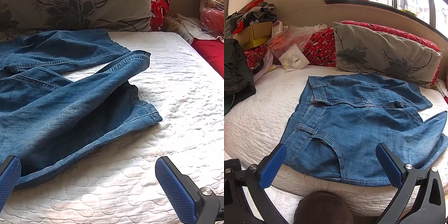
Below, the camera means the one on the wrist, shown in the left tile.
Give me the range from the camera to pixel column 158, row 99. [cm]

approximately 29.7 centimetres

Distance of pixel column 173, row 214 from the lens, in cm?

approximately 17.7 centimetres

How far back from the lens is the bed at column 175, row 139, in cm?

approximately 24.2 centimetres

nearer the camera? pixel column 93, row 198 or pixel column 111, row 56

pixel column 93, row 198

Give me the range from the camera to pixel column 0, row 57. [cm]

approximately 29.6 centimetres

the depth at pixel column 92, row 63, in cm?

approximately 34.1 centimetres

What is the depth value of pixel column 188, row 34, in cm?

approximately 64.9 centimetres

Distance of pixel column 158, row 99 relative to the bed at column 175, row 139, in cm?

approximately 8.8 centimetres

